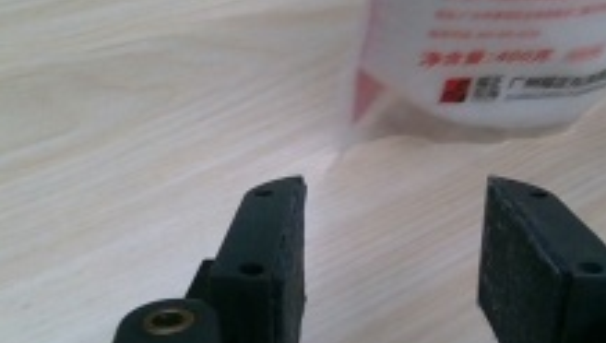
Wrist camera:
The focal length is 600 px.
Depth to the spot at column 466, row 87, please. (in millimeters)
Approximately 170 millimeters.

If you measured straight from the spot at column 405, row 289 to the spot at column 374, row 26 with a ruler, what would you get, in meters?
The distance is about 0.068 meters.

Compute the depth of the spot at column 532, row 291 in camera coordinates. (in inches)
Roughly 3.4 inches.

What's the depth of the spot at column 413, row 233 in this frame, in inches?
Estimated at 6.5 inches.

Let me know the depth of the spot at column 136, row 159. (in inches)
That's 6.9 inches.

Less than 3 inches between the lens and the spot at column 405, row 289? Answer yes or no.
No

